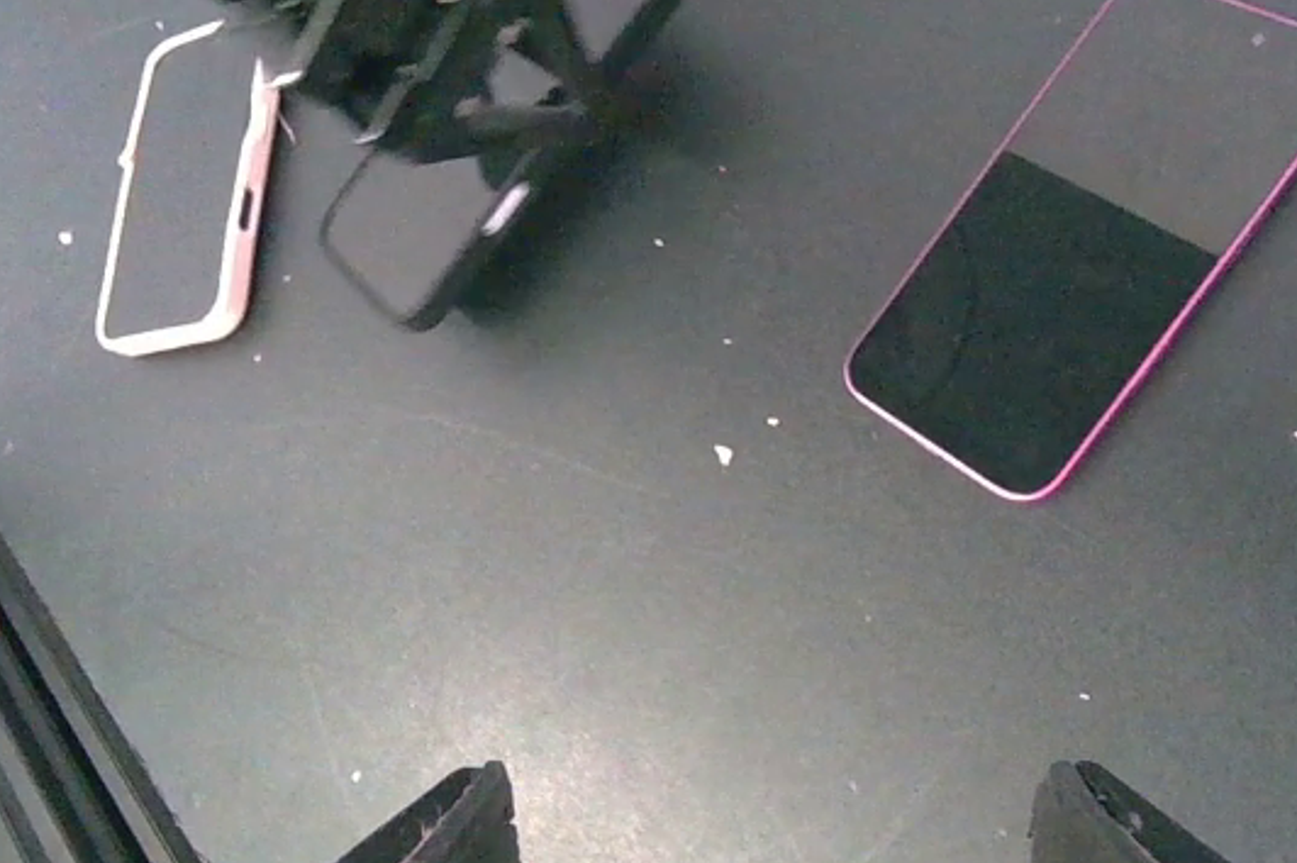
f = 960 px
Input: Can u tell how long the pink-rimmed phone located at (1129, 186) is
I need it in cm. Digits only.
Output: 14.9
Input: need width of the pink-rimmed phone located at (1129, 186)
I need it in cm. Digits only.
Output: 7.2
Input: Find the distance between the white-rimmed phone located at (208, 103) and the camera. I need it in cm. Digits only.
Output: 40.9
